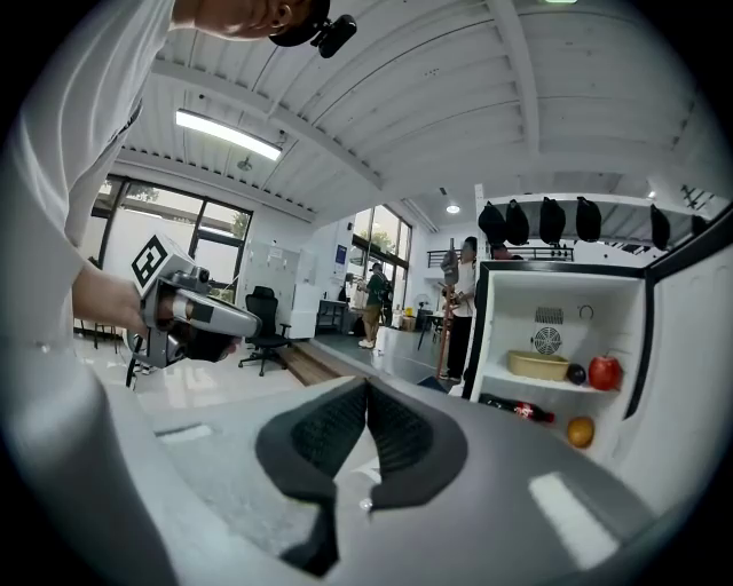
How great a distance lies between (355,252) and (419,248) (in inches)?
90.77

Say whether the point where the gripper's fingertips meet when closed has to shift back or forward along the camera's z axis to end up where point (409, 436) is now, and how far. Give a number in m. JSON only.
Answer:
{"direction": "back", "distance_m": 0.046}

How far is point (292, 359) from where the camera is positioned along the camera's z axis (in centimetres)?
245.0

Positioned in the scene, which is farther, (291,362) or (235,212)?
(235,212)

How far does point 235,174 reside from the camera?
7.451ft

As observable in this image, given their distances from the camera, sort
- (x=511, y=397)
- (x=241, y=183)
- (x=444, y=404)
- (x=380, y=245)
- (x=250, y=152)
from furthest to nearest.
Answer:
(x=380, y=245)
(x=241, y=183)
(x=250, y=152)
(x=511, y=397)
(x=444, y=404)

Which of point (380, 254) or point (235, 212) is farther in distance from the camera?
point (380, 254)

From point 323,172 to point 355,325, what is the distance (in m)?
3.445

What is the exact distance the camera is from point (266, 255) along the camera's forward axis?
8.859 ft

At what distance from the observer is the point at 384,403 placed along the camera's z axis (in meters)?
0.083

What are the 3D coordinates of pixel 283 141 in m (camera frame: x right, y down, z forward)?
(-1.042, -1.860, 1.625)

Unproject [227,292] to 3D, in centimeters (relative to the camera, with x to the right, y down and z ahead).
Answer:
(-268.8, 3.8, 279.2)

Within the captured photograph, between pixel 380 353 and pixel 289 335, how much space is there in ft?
5.641

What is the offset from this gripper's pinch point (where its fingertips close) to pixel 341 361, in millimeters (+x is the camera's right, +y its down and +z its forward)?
(-378, 1024, 2398)

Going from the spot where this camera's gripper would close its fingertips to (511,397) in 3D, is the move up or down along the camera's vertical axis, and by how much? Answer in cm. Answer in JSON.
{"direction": "down", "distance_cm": 28.0}

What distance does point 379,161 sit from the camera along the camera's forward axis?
6.482ft

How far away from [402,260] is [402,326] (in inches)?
87.16

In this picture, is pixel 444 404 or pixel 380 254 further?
pixel 380 254

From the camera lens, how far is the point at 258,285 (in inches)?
103.12

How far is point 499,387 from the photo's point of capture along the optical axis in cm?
41.9

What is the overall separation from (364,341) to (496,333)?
10.181 feet

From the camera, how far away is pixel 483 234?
3.047ft

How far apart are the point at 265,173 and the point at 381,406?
11.367 ft

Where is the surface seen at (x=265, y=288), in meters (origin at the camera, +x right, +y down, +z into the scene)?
(-1.606, -0.023, 2.491)

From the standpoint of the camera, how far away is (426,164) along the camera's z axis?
6.063 ft

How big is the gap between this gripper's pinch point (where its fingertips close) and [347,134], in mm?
2352

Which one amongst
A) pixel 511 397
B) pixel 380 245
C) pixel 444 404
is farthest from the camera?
pixel 380 245
